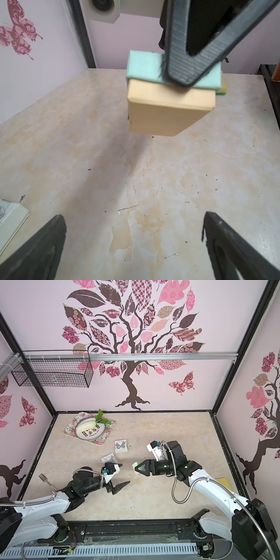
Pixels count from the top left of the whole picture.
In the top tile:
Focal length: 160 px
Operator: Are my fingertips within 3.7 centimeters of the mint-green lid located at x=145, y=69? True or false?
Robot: False
